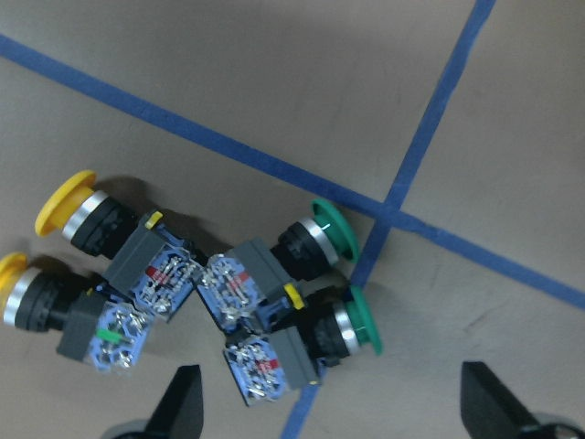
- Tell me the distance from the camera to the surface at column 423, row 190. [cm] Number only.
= 24.1
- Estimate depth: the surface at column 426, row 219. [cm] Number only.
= 24.3
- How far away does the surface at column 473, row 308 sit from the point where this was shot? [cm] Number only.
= 25.1
